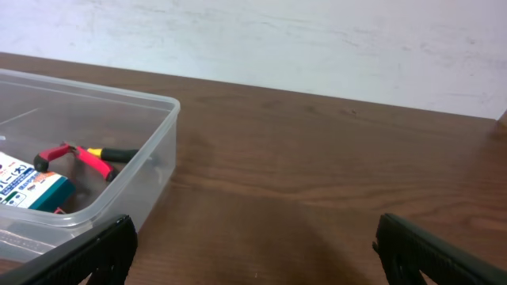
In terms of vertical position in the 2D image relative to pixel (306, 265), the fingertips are further up.
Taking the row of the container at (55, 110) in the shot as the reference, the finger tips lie below it.
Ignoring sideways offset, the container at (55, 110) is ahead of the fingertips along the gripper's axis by 26.1 cm.
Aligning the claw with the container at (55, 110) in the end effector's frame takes 26.9 cm left and 3.5 cm down.
